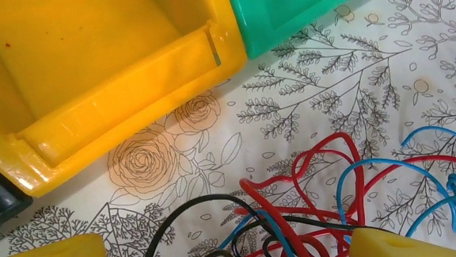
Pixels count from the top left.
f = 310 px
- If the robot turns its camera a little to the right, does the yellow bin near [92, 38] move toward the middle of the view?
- No.
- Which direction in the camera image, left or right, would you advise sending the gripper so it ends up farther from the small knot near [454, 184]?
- Left.
